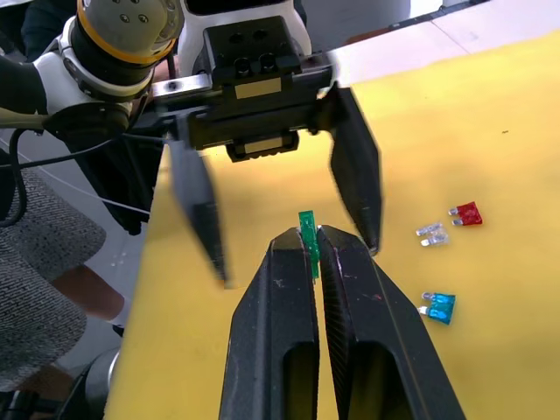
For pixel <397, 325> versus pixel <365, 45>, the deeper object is pixel <365, 45>.
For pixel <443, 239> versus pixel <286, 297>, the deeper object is pixel <443, 239>.
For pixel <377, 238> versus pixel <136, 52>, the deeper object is pixel <136, 52>.
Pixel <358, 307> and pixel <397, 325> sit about 0.8 centimeters from each other.
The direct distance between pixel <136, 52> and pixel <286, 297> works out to 22.1 centimeters.
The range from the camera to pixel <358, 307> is 6.4 centimeters.
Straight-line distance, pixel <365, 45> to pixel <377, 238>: 49.0 centimeters.
